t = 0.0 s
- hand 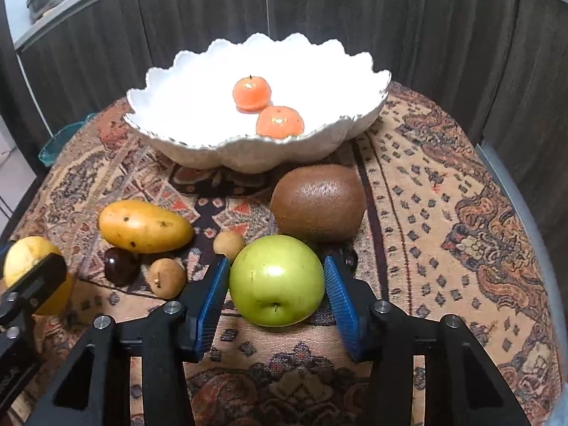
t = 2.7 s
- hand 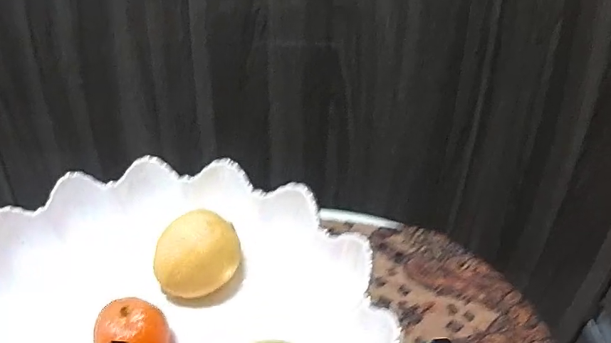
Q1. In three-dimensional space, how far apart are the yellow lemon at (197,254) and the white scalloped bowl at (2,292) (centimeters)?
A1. 14.5

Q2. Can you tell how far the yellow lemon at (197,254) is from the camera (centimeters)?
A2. 26.9

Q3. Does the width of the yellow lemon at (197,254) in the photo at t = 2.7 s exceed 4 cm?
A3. yes

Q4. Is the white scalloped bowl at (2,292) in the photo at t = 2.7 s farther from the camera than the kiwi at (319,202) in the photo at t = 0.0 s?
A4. yes

